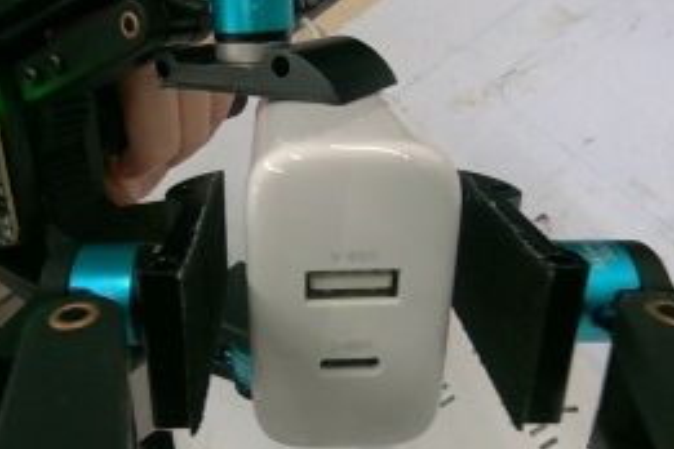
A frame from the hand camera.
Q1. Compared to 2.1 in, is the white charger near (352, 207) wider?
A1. no

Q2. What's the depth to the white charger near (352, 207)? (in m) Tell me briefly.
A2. The white charger near (352, 207) lies at roughly 0.091 m from the camera.

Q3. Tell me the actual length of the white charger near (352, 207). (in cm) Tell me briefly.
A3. Tip to tip, the white charger near (352, 207) measures about 6.3 cm.

